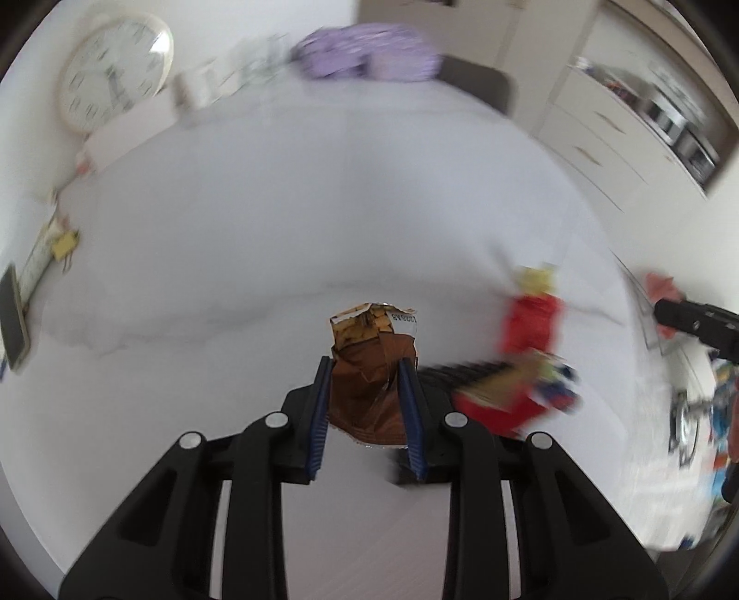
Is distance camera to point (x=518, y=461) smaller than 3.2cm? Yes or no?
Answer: no
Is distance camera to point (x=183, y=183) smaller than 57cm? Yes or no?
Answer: yes
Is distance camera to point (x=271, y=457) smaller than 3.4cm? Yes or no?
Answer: no
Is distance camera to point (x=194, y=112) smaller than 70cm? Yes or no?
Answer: yes
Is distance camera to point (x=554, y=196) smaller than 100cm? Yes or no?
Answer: yes
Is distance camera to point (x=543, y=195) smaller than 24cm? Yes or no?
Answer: no
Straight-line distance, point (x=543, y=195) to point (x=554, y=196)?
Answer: roughly 3.4cm
